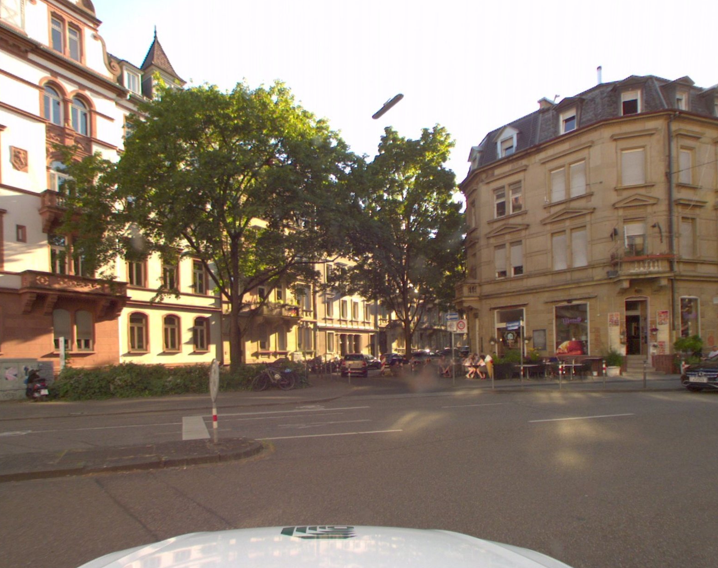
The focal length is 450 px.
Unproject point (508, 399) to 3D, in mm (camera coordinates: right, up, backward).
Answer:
(4844, -3787, -14894)

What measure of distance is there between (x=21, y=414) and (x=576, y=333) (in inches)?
1116

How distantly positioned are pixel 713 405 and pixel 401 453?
9890 mm

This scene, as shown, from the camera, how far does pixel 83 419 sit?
11309 millimetres

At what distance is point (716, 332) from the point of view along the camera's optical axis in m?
24.4

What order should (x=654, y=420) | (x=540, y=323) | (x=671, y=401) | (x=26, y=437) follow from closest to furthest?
(x=26, y=437)
(x=654, y=420)
(x=671, y=401)
(x=540, y=323)

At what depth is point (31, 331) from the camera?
20203mm

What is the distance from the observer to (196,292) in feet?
98.3

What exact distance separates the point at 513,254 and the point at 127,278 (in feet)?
74.6

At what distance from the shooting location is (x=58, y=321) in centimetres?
2156

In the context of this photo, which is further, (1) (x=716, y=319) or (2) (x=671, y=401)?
(1) (x=716, y=319)

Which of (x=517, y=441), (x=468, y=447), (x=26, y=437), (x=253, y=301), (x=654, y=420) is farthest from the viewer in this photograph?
(x=253, y=301)

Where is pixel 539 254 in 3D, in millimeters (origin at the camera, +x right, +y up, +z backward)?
(9827, 1409, -26642)

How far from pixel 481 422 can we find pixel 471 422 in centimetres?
20

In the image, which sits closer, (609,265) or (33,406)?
(33,406)

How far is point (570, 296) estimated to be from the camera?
987 inches

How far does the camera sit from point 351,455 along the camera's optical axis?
6369 mm

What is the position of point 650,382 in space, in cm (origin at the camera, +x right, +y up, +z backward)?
(1170, -405, -1913)

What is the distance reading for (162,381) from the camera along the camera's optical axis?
17019 millimetres

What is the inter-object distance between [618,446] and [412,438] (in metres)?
3.25

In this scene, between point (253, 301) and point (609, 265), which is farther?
point (253, 301)

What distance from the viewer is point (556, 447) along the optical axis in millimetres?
7196

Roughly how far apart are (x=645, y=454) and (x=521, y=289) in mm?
20873
